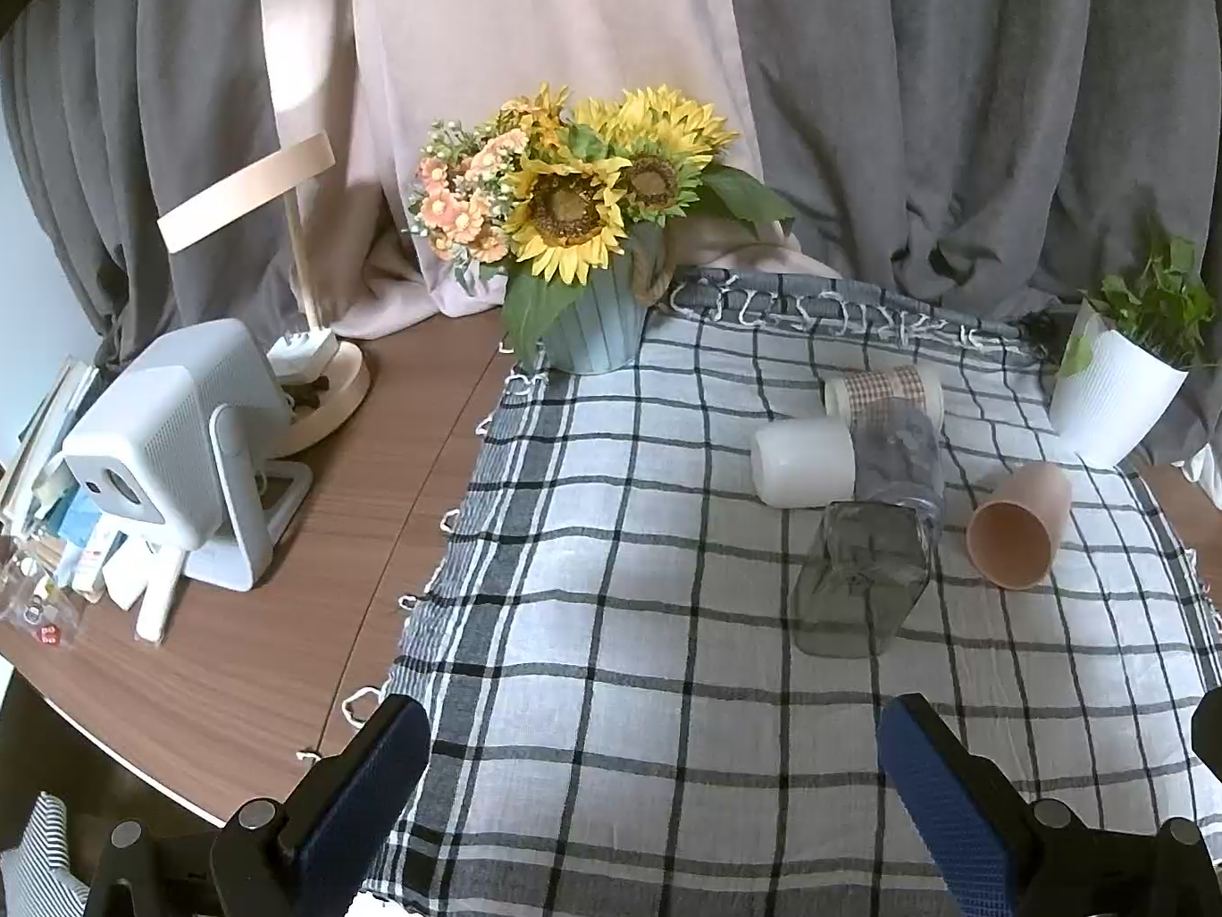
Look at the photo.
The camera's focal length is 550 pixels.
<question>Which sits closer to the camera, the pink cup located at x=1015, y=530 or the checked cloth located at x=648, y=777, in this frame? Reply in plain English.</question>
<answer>Between the checked cloth located at x=648, y=777 and the pink cup located at x=1015, y=530, the nearer to the camera turns out to be the checked cloth.</answer>
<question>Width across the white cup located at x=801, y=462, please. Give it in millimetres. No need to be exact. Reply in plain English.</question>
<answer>The white cup located at x=801, y=462 has a width of 73 mm.</answer>
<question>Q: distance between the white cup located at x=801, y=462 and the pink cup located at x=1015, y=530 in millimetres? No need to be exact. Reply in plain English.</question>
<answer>A straight line from the white cup located at x=801, y=462 to the pink cup located at x=1015, y=530 would be 191 mm long.</answer>
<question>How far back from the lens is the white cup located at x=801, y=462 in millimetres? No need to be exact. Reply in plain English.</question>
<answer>Measured from the camera, the white cup located at x=801, y=462 is 369 mm away.</answer>
